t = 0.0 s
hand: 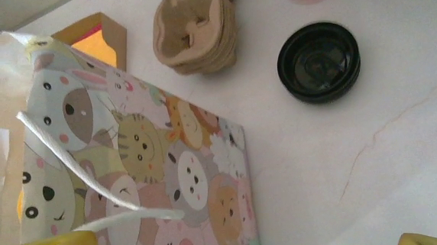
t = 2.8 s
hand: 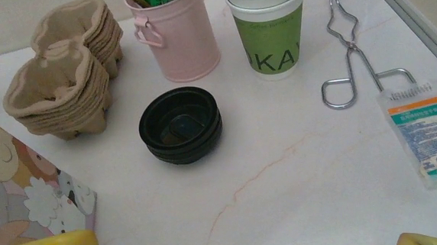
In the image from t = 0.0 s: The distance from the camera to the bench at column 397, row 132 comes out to 32 cm.
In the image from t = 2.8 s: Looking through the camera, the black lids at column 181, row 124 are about 34 cm away.
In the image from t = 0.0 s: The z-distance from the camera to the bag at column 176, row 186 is 23 cm.
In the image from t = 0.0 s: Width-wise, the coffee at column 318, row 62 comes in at 9 cm.
